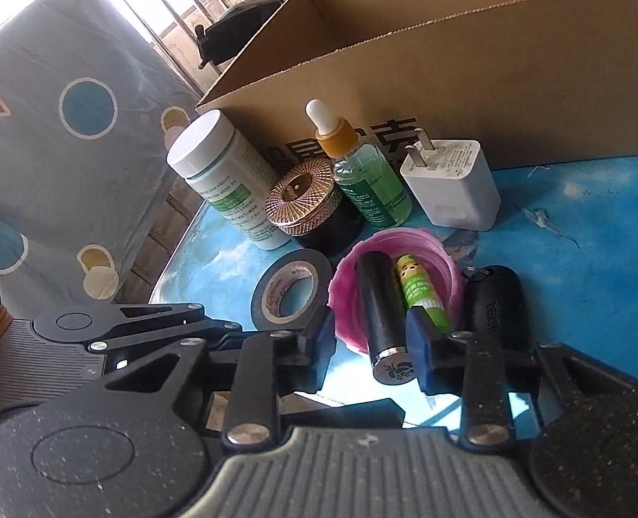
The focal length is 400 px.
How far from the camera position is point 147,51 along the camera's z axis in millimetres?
1316

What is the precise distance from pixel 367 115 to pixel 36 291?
1227 mm

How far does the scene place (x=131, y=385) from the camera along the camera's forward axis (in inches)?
3.02

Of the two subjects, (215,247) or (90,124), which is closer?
(215,247)

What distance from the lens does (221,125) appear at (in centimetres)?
25.7

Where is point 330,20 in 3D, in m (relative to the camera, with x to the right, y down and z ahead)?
(0.007, -0.266, 0.400)

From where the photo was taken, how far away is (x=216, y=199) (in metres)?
0.279

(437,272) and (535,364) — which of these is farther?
(437,272)

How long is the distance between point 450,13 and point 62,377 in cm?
42.4

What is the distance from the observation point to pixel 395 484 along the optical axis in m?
0.049

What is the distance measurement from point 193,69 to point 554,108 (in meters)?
1.628

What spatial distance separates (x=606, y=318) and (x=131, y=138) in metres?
1.471

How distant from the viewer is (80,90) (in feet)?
3.709

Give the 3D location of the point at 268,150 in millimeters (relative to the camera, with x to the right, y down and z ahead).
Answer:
(-40, -82, 301)

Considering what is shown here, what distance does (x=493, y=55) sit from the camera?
16.8 centimetres

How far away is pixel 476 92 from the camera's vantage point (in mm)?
192

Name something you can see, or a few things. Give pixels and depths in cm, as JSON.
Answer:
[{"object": "black lipstick tube", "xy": [379, 307], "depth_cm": 17.3}, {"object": "pink dish", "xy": [417, 237], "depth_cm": 21.7}]

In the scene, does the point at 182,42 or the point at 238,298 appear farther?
the point at 182,42
